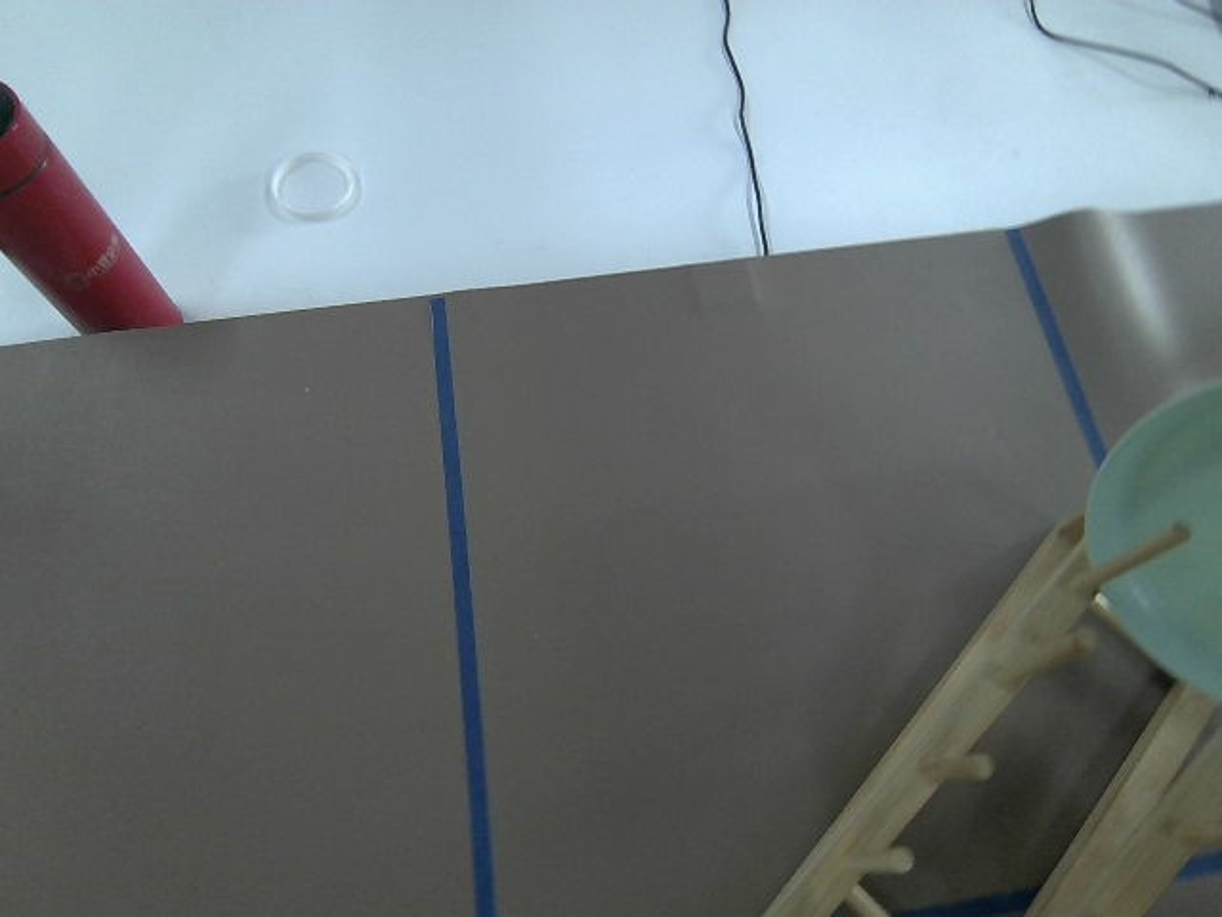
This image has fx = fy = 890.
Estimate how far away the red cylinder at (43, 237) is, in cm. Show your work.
Actual span ≈ 5.9 cm
Edge pixels: (14, 260), (95, 199)
Span in pixels = √((95 - 14)² + (260 - 199)²) = 101 px
Distance = focal length × actual span / span in pixels = 890 × 5.9 / 101 = 52.0 cm
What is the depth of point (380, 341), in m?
0.576
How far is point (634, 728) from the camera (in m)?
0.486
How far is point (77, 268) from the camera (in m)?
0.545
